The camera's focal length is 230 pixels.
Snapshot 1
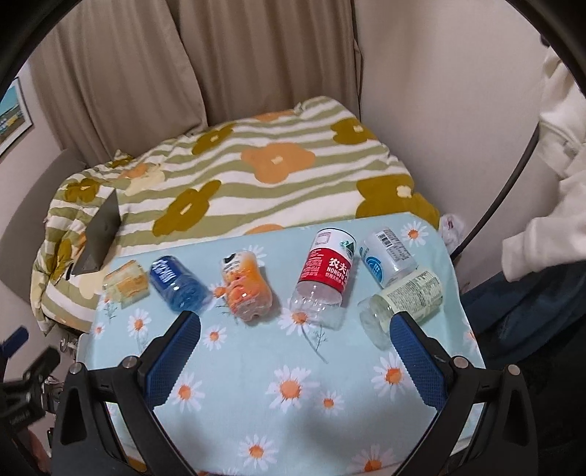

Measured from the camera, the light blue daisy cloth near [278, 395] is 0.242 metres away.
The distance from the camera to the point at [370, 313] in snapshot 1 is 0.284 metres.
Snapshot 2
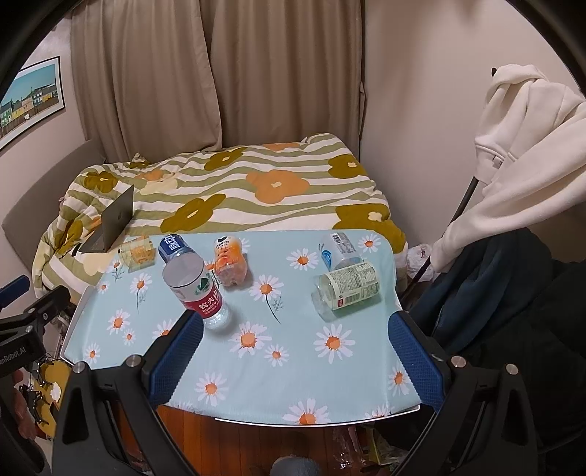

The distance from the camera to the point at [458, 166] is 0.565 metres.
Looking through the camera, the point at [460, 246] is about 0.224 metres away.
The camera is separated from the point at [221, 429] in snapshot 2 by 0.727 metres.
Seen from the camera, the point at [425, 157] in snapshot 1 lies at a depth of 0.763 metres.
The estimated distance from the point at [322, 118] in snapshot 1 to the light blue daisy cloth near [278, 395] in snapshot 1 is 1.178 metres.
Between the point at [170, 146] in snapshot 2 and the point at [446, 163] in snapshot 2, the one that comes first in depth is the point at [446, 163] in snapshot 2.
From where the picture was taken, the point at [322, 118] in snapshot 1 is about 1.023 metres away.
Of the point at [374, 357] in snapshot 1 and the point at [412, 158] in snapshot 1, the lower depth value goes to the point at [374, 357] in snapshot 1.
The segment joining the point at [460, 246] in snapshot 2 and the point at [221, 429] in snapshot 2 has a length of 1.087 metres.
